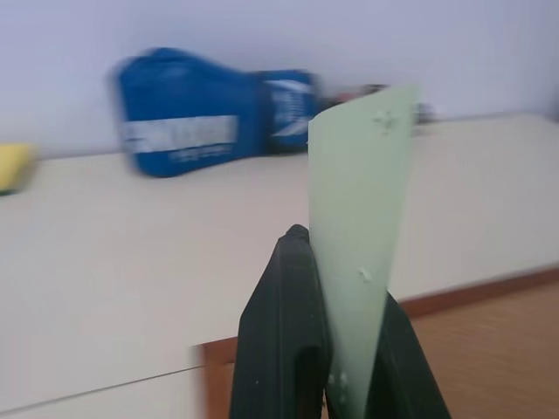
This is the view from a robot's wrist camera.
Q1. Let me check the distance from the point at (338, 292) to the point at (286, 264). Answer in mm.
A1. 13 millimeters

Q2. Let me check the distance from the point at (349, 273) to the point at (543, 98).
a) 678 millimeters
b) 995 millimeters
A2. b

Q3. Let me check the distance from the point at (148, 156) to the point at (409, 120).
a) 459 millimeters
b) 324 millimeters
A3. a

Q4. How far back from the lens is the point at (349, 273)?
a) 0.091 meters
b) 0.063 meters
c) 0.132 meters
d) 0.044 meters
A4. b

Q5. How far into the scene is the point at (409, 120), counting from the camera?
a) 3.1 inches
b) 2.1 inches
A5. b

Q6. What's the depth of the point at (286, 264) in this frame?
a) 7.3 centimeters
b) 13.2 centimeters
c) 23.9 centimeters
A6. a

